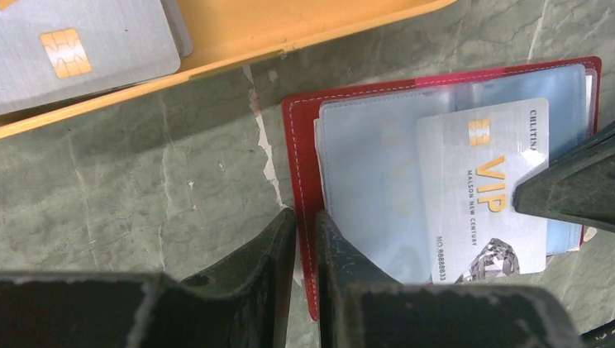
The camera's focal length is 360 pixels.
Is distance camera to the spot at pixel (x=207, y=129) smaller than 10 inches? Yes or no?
Yes.
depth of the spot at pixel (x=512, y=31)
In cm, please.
Roughly 15.7 centimetres from the viewpoint.
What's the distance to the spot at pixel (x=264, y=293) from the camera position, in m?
The camera is 0.076 metres from the spot at pixel (x=264, y=293).
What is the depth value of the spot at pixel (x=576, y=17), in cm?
16.4 centimetres, roughly.
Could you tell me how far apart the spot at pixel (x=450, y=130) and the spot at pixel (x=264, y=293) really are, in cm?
About 11.1 centimetres, straight-line.
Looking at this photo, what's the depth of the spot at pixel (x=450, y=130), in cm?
15.0 centimetres.
